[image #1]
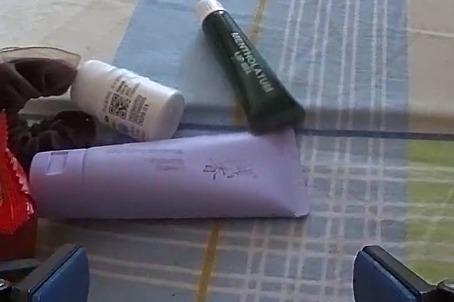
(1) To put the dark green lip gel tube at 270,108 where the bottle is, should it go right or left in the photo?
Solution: left
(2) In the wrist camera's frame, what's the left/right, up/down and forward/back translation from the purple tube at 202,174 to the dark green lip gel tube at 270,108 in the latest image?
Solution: right by 28 millimeters, up by 26 millimeters, forward by 21 millimeters
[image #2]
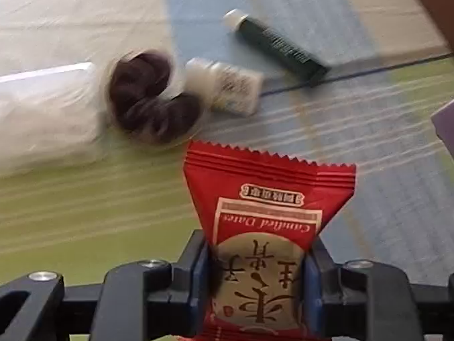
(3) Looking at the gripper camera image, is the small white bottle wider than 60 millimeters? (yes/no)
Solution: no
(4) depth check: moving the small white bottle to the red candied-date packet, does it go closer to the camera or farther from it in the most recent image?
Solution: closer
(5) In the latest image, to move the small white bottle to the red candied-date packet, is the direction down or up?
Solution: down
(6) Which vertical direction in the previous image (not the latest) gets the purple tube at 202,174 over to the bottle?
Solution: up
